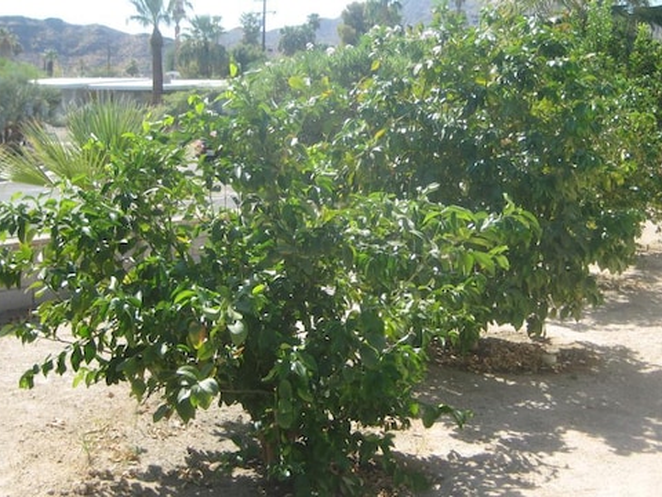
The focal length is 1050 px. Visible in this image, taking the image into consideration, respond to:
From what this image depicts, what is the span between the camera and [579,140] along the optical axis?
694 centimetres

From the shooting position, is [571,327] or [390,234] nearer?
[390,234]

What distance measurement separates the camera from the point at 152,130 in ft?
16.7

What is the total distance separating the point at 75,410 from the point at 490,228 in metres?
2.85

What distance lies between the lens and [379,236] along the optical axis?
4452 millimetres

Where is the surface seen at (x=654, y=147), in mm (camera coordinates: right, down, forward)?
(3129, -981, 10081)

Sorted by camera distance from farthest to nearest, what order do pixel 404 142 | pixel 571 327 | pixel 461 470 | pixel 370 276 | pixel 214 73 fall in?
pixel 214 73, pixel 571 327, pixel 404 142, pixel 461 470, pixel 370 276

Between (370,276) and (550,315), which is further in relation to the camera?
(550,315)

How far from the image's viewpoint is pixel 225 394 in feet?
15.4

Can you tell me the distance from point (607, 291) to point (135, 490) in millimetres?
7462

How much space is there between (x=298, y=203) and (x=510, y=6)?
1010 centimetres

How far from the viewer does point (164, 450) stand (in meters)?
5.59

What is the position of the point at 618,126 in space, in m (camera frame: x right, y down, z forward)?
(2.30, -0.98, 8.36)

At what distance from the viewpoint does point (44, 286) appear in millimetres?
4986

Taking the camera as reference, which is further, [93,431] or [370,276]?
[93,431]

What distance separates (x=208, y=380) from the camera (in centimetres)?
391

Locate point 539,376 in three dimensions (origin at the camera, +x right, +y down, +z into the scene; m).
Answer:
(1.55, 0.95, 7.76)

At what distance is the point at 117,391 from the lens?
6596 millimetres

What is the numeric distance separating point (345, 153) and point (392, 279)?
1978 mm

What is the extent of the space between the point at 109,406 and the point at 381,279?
2565 millimetres

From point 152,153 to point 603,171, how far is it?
3.70m

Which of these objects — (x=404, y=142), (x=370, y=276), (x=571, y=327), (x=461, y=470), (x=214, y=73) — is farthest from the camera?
(x=214, y=73)

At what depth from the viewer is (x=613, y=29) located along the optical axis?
1317 cm
